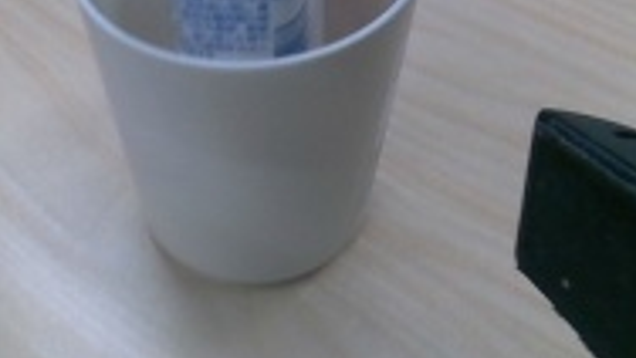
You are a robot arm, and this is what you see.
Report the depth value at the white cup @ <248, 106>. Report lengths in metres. 0.14 m
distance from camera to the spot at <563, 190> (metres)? 0.09 m
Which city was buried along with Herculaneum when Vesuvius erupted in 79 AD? Pompeii was buried in that eruption.
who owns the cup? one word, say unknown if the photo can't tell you Unknown
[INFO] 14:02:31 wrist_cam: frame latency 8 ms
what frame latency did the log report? The log reported a frame latency of 8 ms.
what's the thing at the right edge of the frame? It's a dark, angular piece, probably part of the gripper.
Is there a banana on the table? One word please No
